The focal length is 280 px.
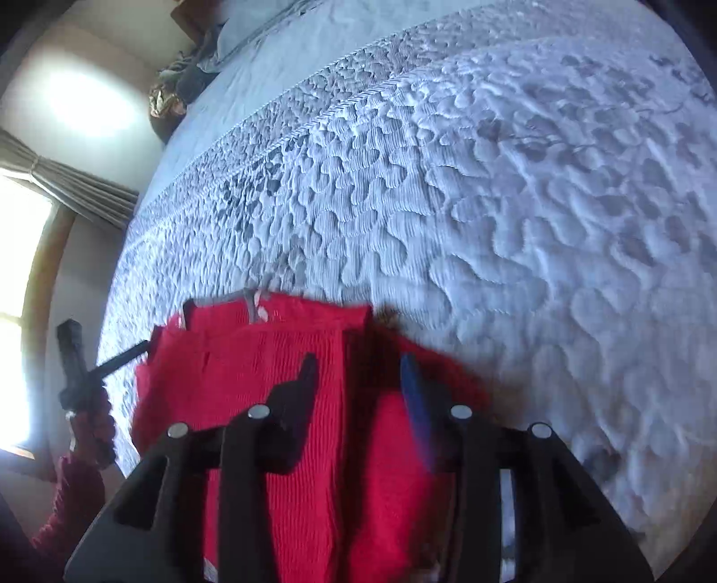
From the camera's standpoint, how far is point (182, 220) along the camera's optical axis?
450mm

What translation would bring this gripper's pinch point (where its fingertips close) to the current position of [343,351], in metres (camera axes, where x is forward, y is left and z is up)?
(0.005, 0.009, 0.009)

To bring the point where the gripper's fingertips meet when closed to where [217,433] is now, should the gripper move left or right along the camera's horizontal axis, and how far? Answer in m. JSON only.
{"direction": "left", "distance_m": 0.044}

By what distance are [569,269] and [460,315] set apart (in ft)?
0.20

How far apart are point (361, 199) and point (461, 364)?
0.14 metres

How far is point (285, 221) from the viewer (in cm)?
25.2

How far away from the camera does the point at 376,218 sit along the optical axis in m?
0.18

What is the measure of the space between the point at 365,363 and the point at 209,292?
258 mm

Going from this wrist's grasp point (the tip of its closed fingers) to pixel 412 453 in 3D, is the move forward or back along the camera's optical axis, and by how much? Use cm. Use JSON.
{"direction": "back", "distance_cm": 3.0}

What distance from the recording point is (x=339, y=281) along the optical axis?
0.19 metres

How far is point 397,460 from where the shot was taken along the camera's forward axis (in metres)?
0.10

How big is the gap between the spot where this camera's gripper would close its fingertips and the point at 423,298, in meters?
0.05

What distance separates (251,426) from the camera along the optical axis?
0.07 m

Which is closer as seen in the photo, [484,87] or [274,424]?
[274,424]

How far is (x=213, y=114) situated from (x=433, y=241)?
2.673 ft

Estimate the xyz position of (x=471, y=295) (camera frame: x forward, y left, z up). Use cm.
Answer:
(12.8, -5.5, 0.0)

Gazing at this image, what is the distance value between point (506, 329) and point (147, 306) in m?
0.59

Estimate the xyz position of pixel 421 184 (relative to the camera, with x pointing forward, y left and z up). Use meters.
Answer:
(0.165, -0.040, 0.072)

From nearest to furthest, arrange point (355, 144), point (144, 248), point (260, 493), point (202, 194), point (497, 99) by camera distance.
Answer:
point (260, 493), point (497, 99), point (355, 144), point (202, 194), point (144, 248)

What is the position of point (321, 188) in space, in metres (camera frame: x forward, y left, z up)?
(0.235, 0.034, 0.097)

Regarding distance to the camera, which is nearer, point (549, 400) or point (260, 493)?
point (260, 493)

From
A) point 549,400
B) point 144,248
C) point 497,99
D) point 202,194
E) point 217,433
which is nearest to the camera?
point 217,433

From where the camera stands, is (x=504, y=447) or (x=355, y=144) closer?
(x=504, y=447)

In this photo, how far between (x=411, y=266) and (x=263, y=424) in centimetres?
11.4

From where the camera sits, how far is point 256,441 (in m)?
0.06

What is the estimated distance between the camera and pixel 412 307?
147 millimetres

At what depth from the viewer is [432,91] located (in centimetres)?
18.6
